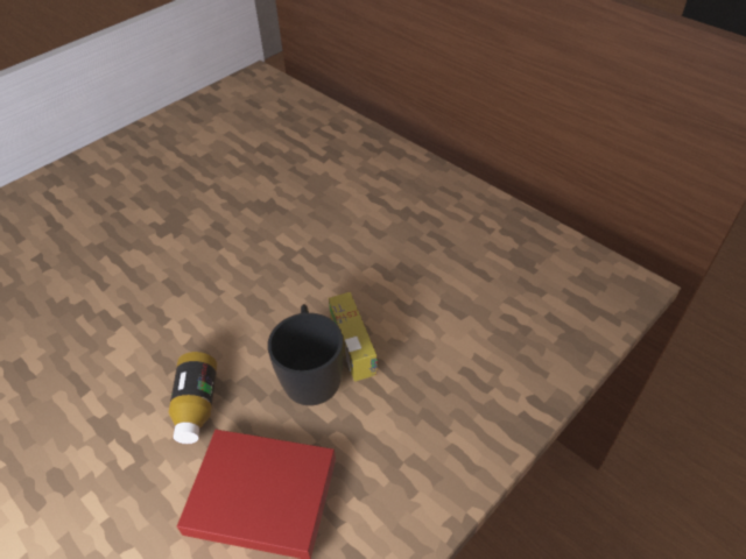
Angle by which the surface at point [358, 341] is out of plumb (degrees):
90
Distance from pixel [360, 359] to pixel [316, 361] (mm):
81
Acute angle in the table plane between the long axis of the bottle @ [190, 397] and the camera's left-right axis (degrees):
87
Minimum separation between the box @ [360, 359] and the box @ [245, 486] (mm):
117
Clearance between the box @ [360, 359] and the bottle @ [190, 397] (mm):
175
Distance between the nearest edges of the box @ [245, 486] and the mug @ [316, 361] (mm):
64
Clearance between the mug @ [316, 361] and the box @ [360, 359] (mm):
9
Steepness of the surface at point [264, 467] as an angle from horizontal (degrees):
0
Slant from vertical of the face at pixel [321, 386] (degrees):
5
